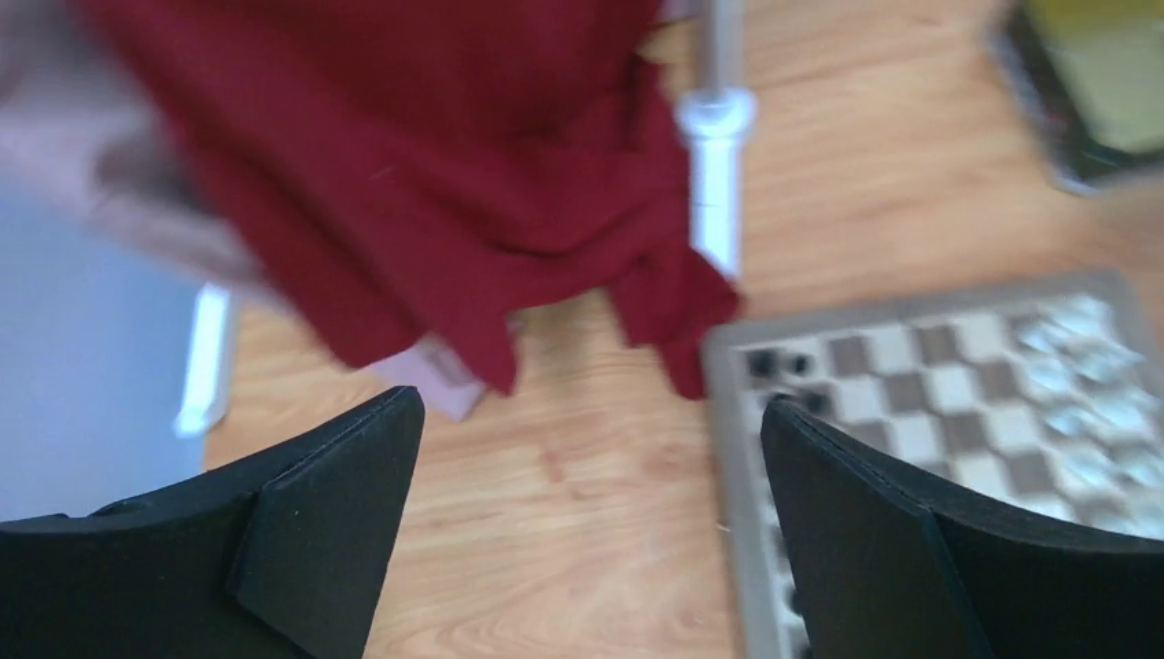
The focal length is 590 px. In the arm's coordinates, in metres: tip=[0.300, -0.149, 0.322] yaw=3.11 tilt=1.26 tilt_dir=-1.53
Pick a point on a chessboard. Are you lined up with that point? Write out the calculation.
Chessboard: pixel (991, 380)
Where the gripper would land if it went straight down: (677, 516)
Gap right in the picture ≈ 0.213 m
Gap up in the picture ≈ 0.084 m
Picture right, in the arm's axes = (cos(yaw), sin(yaw)) = (cos(3.11), sin(3.11)) = (-1.000, 0.032)
Picture up, in the arm's axes = (-sin(yaw), cos(yaw)) = (-0.032, -1.000)
Move = gap right * picture right + gap up * picture up = 0.213 * (-1.000, 0.032) + 0.084 * (-0.032, -1.000) = (-0.216, -0.077) m
New position = tip + move = (0.300, -0.149) + (-0.216, -0.077) = (0.084, -0.226) m
Length of the move = sqrt((-0.216)^2 + (-0.077)^2) = 0.229 m
Lined up (within 0.02 m)? 0.229 >= 0.02, so no
